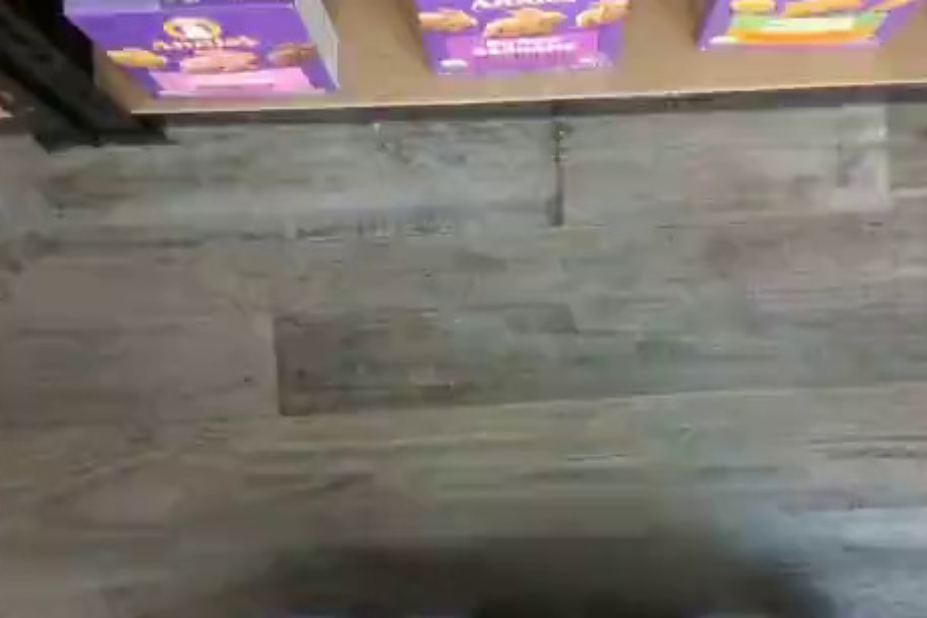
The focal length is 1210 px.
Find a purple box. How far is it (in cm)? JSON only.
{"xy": [225, 31], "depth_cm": 76.7}
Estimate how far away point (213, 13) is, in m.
0.735
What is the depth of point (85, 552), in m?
1.002
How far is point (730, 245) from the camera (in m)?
0.990
